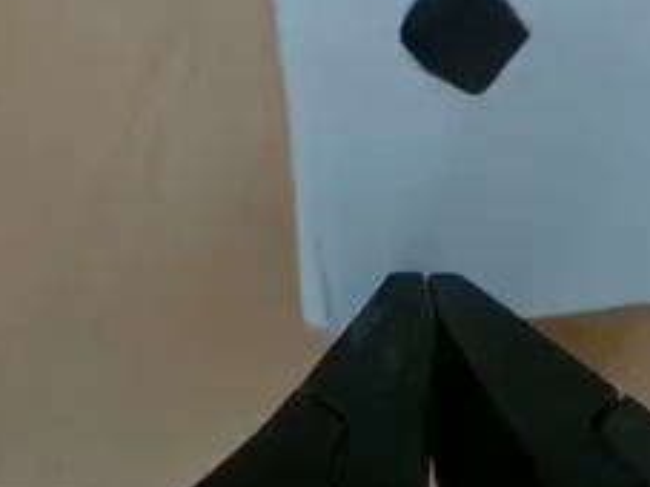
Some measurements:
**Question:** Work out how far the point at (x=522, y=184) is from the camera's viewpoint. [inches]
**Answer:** It's 4.2 inches away.

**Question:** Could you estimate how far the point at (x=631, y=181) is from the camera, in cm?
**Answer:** Roughly 10.5 centimeters from the viewpoint.

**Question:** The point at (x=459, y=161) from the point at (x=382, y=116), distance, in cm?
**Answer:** Close to 1.0 centimeters.

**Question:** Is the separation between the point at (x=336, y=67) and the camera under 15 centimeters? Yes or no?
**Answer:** Yes.

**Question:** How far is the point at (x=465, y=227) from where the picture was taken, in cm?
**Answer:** Looks like 10.8 centimeters.

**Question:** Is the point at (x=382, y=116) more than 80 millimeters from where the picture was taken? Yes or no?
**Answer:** Yes.

